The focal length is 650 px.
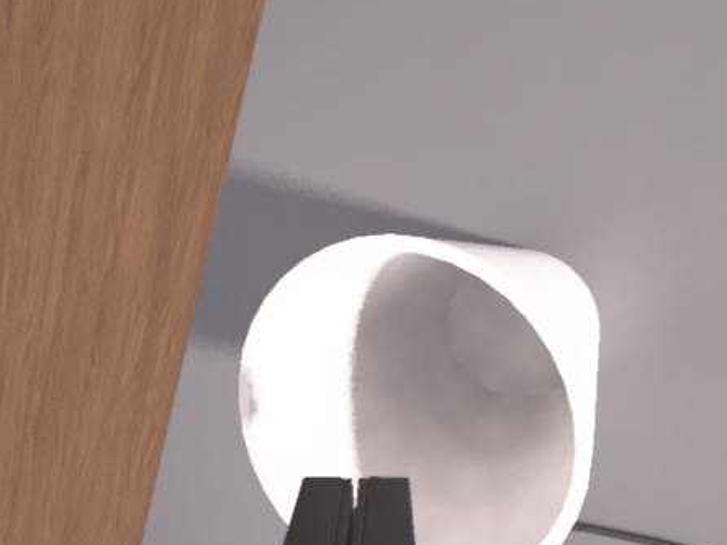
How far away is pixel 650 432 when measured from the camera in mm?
222

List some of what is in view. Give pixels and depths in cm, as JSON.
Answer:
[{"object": "cup", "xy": [433, 396], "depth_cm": 22.3}]

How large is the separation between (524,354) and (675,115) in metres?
0.10

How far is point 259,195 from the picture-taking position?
0.937 feet

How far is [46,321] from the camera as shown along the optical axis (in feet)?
5.66

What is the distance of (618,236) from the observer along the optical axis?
0.721 ft

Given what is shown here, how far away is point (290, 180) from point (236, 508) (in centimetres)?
16.2

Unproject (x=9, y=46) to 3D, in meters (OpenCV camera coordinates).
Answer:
(-0.845, -0.537, 1.647)

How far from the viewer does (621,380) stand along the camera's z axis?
22.5 centimetres

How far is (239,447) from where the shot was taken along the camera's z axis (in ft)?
1.01

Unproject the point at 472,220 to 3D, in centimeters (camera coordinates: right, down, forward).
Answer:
(4.1, -2.0, 24.3)

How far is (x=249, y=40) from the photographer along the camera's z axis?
1.34 meters

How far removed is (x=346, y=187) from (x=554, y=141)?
0.08 m

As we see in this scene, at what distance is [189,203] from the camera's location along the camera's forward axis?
146.1 cm
